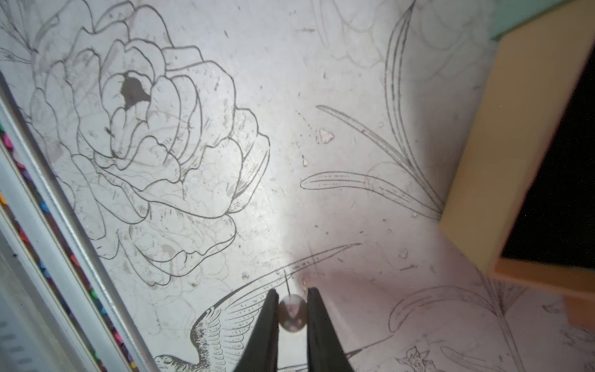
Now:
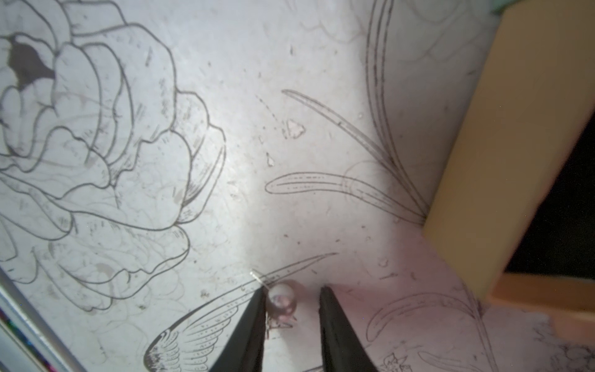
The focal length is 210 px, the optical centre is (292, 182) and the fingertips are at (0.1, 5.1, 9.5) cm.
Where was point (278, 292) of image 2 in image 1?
[308, 278]
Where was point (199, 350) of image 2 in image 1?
[237, 328]
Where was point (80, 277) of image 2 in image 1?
[148, 256]
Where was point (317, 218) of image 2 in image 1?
[343, 211]
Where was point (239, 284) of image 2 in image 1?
[274, 268]
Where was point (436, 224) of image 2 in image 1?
[450, 217]
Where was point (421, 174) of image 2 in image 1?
[436, 174]
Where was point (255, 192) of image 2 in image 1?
[291, 188]
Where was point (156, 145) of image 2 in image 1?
[216, 149]
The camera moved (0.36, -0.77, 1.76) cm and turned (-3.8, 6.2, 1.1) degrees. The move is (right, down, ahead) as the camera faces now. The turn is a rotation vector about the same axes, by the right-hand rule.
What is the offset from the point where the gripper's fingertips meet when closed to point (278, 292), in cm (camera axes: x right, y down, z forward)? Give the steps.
In image 1: (308, 278)
Lens distortion: small
With the camera's turn undone = (308, 278) rotated by (3.8, -6.2, -1.1) degrees = (287, 261)
Shift in y = 261 − 292 = -31 px
Pixels from centre = 261 − 182 = 79 px
Depth = (focal length × move down − pixels from centre × move ahead) ÷ shift = (210 × (-0.77) − 79 × 1.76) ÷ (-31) = (-161.7 − 139.04) ÷ (-31) = -300.74 ÷ (-31) = 9.7 cm
Right of the camera ≈ -0.6 cm
Down from the camera ≈ 4.8 cm
Offset = (right, down, depth) − fingertips = (-0.6, 4.8, 9.7) − (0.1, 5.1, 9.5) = (-0.7, -0.3, 0.2) cm
Would closing now pinch that exact spot? yes
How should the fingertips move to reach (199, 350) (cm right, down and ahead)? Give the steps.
In image 1: (237, 328)
Lens distortion: small
With the camera's turn undone = (237, 328) rotated by (3.8, -6.2, -1.1) degrees = (218, 314)
Shift in y = 314 − 350 = -36 px
Pixels from centre = 314 − 182 = 132 px
Depth = (focal length × move down − pixels from centre × move ahead) ÷ shift = (210 × (-0.77) − 132 × 1.76) ÷ (-36) = (-161.7 − 232.32) ÷ (-36) = -394.02 ÷ (-36) = 10.9 cm
Right of the camera ≈ -4.8 cm
Down from the camera ≈ 8.2 cm
Offset = (right, down, depth) − fingertips = (-4.8, 8.2, 10.9) − (0.1, 5.1, 9.5) = (-4.9, 3.1, 1.4) cm
Would closing now pinch that exact spot? no
